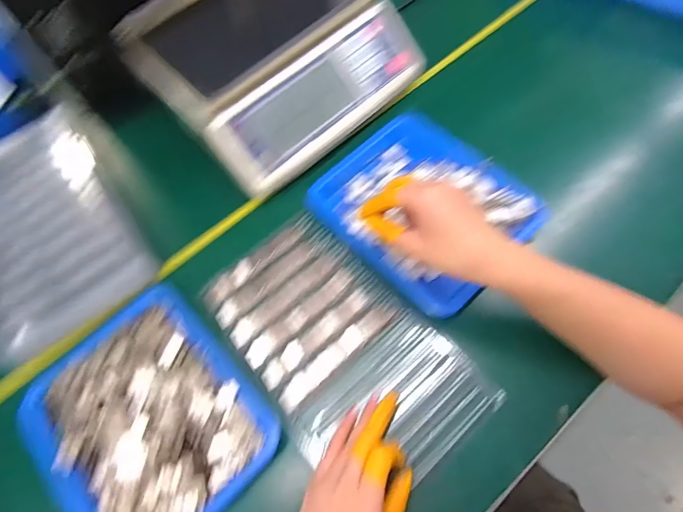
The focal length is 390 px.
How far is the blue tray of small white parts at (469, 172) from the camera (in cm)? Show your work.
Edge pixels: (338, 162), (482, 290)
True size ≈ 21.7 cm
Apparent size = √((482 − 338)² + (290 − 162)²) = 193 px
Distance from the camera = focal length × true size / apparent size = 390 × 21.7 / 193 = 43.8 cm
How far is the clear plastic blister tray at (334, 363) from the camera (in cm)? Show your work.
Edge pixels: (239, 259), (441, 460)
True size ≈ 28.8 cm
Apparent size = √((441 − 239)² + (460 − 259)²) = 285 px
Distance from the camera = focal length × true size / apparent size = 390 × 28.8 / 285 = 39.4 cm
